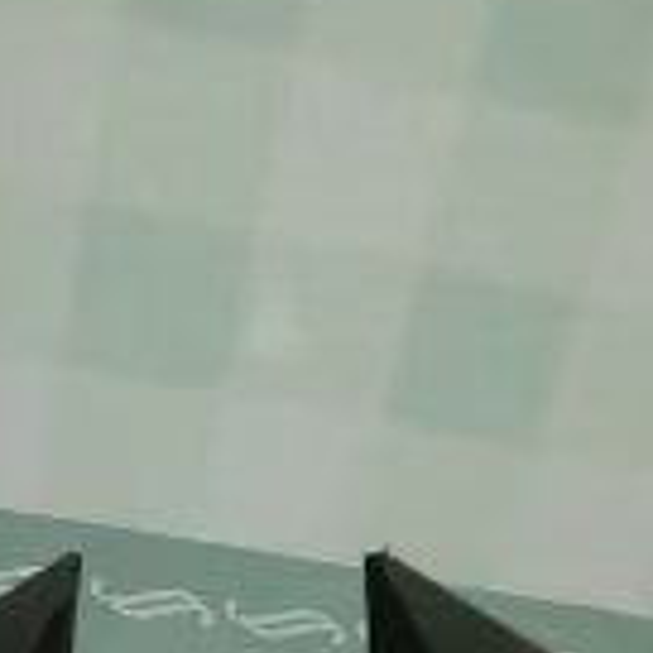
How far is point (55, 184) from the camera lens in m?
0.256

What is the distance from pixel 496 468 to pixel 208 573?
81 millimetres

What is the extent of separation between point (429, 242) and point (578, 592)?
108 mm

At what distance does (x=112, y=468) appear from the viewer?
0.276 m

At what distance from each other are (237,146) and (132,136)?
2.5 cm

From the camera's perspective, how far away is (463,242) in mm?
275

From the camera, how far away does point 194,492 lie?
0.281 meters

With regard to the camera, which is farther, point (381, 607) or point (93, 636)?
point (93, 636)

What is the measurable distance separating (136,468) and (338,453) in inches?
2.05

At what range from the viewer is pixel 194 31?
0.252m

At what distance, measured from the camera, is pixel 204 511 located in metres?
0.283

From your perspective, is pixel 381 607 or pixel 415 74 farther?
pixel 415 74

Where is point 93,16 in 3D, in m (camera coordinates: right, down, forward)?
(-0.053, -0.070, 0.248)

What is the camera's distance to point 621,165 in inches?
10.83

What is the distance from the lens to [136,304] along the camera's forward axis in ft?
0.873

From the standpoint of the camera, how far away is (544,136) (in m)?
0.271

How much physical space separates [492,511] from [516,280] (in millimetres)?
62

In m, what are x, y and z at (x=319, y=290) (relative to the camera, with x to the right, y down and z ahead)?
(-0.002, -0.009, 0.273)

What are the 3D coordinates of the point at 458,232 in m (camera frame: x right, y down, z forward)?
(0.032, -0.023, 0.274)

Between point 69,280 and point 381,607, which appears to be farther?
point 69,280
